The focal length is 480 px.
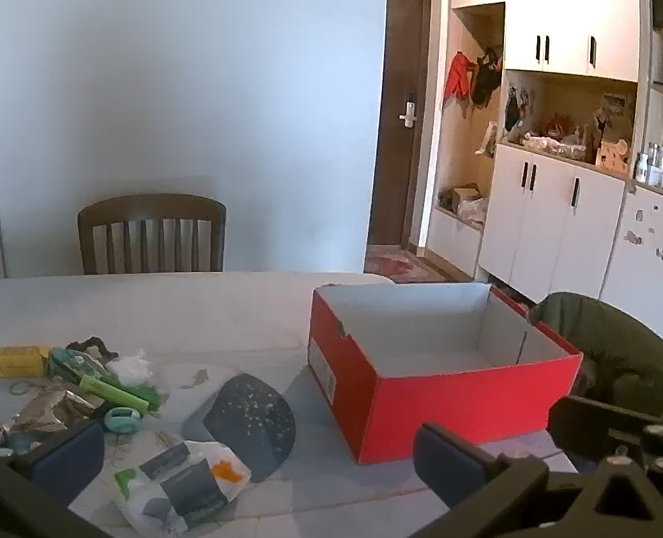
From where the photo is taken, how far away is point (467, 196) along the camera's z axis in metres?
3.128

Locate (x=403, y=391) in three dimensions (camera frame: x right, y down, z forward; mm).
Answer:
(69, 112, 431)

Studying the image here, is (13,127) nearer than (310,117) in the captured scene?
Yes

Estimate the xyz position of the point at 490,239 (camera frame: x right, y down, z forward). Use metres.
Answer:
(0.984, -0.197, 2.838)

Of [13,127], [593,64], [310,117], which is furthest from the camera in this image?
[593,64]

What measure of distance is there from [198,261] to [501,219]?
195.3 centimetres

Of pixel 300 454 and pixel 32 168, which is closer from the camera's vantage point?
pixel 300 454

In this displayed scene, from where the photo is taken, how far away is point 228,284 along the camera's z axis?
85.3cm

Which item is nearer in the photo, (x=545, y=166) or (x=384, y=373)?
(x=384, y=373)

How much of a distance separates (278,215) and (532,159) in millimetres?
1617

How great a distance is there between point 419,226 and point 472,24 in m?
1.580

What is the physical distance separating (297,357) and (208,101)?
1.054 m

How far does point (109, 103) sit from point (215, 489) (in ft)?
4.258

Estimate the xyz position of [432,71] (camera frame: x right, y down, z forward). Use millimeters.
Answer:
(748, -1414, 3159)

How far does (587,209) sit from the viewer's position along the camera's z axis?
2.102 meters

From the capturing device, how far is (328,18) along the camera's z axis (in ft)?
4.700

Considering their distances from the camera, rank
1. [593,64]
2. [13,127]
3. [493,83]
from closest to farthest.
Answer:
[13,127]
[593,64]
[493,83]

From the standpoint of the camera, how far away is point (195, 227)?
141.0cm

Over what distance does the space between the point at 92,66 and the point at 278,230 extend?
0.833m

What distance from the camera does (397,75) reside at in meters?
3.193

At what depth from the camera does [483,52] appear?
3.135 metres

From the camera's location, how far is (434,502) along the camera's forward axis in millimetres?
413

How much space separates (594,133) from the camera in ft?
7.582
